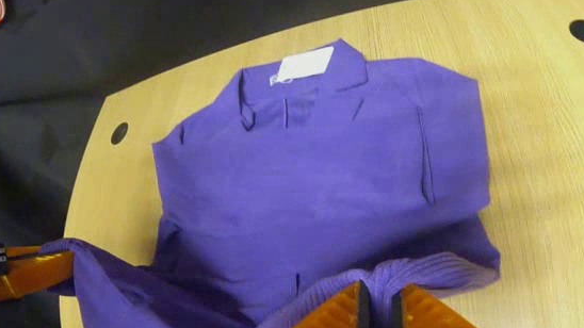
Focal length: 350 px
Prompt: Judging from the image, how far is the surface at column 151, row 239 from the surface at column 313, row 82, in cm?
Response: Around 35.4 cm, point to point.

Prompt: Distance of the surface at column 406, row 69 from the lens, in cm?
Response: Somewhere near 41.4 cm.

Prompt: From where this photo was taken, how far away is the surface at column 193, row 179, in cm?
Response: About 47.8 cm.

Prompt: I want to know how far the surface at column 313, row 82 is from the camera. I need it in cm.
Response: Looks like 46.8 cm.

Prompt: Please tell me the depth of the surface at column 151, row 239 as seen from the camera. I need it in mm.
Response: About 477 mm from the camera.

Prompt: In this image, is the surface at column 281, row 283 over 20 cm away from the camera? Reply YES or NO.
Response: YES

